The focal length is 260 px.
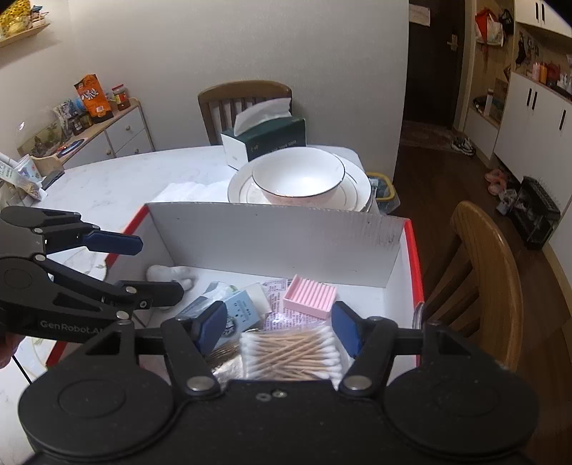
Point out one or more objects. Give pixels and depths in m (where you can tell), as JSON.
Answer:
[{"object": "white toy", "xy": [167, 275]}, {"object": "swab packet", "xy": [289, 353], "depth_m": 0.180}, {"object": "blue carton", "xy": [243, 311], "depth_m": 0.212}]

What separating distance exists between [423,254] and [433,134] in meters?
1.721

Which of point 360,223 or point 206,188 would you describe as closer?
point 360,223

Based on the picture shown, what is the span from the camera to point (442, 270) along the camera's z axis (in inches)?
18.60

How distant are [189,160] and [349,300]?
1.538 feet

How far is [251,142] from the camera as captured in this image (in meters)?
0.436

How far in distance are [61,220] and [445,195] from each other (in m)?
1.959

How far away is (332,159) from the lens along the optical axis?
33.6 centimetres

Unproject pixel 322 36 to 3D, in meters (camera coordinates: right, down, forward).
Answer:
(0.172, -0.843, 0.830)

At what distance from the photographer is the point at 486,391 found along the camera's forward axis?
43 millimetres

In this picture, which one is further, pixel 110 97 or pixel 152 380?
pixel 110 97

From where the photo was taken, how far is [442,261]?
46.0cm

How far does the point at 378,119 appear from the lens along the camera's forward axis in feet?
3.500

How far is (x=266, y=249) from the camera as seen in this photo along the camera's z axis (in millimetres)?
286

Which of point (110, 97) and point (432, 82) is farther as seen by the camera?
point (432, 82)

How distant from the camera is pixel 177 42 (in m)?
0.875

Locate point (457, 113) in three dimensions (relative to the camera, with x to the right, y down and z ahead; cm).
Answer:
(190.9, -141.1, 214.9)

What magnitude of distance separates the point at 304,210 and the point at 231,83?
1.036 meters
